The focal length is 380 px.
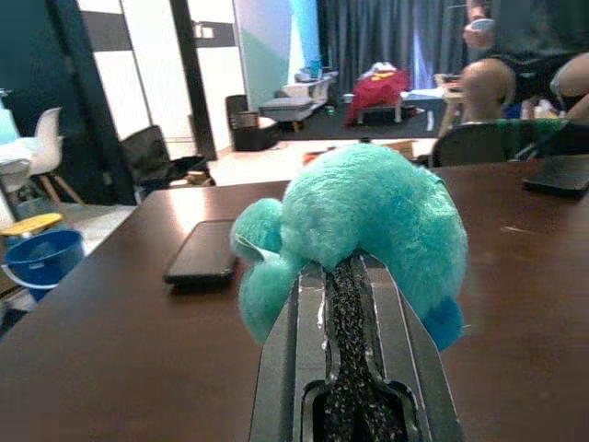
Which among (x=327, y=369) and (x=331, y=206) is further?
(x=331, y=206)

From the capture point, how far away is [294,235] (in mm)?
114

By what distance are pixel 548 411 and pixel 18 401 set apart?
1.272 feet

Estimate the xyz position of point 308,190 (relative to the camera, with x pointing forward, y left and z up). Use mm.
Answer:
(118, -4, 10)

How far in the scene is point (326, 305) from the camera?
3.32 inches

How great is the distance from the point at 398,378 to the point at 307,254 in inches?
1.96

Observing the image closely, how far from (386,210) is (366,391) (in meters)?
0.062

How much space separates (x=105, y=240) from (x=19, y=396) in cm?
28.6

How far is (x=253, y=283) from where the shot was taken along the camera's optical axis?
0.395 feet

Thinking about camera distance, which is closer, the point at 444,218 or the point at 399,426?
the point at 399,426

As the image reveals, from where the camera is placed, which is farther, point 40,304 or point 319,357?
point 40,304

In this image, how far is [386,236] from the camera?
0.115 m

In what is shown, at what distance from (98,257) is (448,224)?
1.668ft

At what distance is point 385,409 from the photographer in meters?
0.063

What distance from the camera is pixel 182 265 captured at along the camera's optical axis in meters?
0.439

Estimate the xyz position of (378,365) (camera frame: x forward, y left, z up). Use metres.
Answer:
(0.067, -0.015, -0.026)

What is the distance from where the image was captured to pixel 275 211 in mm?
132

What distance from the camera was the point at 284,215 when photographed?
0.395ft

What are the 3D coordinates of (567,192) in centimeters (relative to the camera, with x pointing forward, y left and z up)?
(52.9, -38.3, 4.0)

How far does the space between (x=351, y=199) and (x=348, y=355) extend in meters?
0.053

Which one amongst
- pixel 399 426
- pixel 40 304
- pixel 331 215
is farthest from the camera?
pixel 40 304

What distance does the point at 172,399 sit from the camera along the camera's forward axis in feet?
0.940

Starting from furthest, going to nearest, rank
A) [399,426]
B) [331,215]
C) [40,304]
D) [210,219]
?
[210,219], [40,304], [331,215], [399,426]
